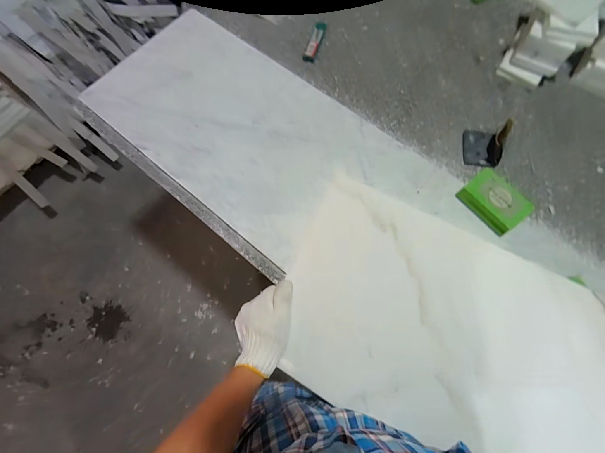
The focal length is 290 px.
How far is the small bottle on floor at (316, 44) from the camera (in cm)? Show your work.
Edges: (322, 22), (307, 61)
True size ~ 8.7 cm
Size in the image = sqrt((322 - 307)**2 + (61 - 22)**2) = 42 px
Distance from the camera = focal length * true size / size in the image = 290 * 8.7 / 42 = 60.1 cm
